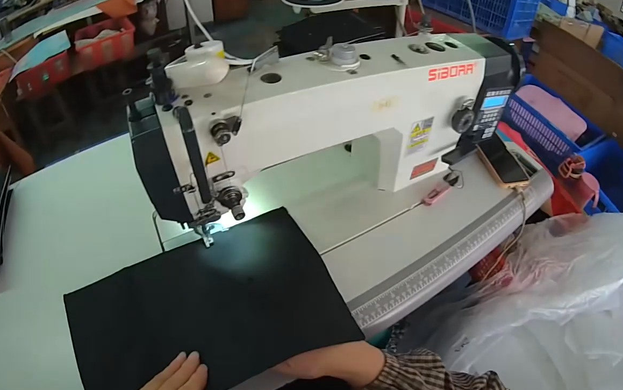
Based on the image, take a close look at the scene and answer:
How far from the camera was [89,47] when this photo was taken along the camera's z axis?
1.358 metres

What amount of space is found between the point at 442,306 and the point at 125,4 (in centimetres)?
221.4

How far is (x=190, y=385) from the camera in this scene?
0.260 meters

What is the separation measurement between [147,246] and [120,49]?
1645 mm

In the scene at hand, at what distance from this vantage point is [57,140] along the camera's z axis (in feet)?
4.841

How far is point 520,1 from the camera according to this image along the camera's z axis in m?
1.281

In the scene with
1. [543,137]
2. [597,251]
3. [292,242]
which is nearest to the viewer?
[292,242]

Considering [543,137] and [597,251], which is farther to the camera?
[543,137]

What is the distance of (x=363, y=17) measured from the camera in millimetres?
1261

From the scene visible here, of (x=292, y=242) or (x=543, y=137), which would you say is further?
(x=543, y=137)

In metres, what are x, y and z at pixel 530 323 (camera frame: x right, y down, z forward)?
(0.425, 0.254, 0.503)

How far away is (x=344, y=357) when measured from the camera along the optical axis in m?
0.292

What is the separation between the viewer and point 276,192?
524 millimetres

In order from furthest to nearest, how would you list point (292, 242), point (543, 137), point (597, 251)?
point (543, 137)
point (597, 251)
point (292, 242)

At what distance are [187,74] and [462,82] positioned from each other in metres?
0.345

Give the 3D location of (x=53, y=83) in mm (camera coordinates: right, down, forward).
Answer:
(-1538, -647, 1425)

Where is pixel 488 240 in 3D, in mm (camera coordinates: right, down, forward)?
(283, 73, 471)

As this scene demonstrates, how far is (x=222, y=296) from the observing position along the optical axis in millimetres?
345

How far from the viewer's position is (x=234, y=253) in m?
0.406

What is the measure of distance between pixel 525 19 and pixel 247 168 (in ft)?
6.409

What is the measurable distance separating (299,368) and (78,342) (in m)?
0.288

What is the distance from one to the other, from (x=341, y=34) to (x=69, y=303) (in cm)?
151.2
